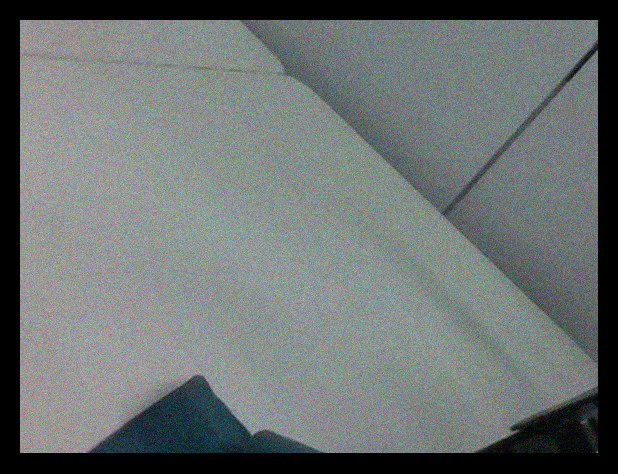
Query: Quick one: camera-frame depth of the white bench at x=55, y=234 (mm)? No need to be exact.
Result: 465 mm
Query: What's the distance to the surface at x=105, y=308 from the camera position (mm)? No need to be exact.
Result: 445 mm
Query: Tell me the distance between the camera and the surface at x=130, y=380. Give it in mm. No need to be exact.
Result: 418 mm
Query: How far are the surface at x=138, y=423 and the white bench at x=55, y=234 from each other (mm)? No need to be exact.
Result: 117 mm
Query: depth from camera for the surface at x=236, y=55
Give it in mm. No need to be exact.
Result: 860 mm
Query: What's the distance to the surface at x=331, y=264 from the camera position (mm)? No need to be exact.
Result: 644 mm
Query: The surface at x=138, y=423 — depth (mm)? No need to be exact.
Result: 394 mm
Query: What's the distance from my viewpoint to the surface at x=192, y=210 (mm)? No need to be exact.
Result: 577 mm
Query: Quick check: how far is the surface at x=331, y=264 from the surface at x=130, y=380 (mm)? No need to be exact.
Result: 247 mm
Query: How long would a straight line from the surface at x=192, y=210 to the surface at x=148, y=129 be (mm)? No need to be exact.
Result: 78 mm
